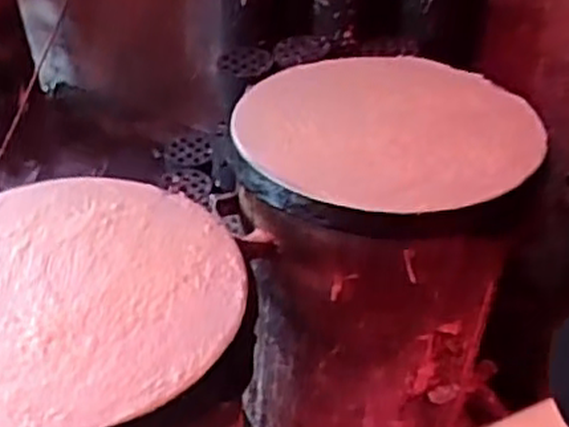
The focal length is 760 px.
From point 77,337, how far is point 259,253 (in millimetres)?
302

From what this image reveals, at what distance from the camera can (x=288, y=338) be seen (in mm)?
1030

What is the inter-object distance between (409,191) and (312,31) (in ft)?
2.170

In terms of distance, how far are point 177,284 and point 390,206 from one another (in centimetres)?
25.9

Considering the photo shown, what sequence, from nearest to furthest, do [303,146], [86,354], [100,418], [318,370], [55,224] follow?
[100,418], [86,354], [55,224], [303,146], [318,370]

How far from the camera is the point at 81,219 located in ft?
2.772

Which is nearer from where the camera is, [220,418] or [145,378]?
[145,378]

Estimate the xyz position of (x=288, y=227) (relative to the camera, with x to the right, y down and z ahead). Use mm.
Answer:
(3, 17, 907)

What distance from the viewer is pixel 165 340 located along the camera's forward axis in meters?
0.689

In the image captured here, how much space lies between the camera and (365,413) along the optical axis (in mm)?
1083

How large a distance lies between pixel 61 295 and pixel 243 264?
188 mm

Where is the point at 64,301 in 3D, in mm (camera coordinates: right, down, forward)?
(-217, 87, 729)

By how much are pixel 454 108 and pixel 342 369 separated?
36.2 cm

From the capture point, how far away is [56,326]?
0.682 metres

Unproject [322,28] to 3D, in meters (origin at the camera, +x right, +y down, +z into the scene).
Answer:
(0.065, -0.335, 1.460)

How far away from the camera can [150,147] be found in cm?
226.1

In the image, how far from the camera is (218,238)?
2.692 ft

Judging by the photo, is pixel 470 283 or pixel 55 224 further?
pixel 470 283

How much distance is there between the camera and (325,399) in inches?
42.43

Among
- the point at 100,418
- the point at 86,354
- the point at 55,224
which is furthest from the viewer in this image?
the point at 55,224

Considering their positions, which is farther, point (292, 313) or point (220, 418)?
point (292, 313)

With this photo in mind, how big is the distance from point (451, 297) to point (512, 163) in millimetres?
174

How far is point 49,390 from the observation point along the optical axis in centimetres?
64.4
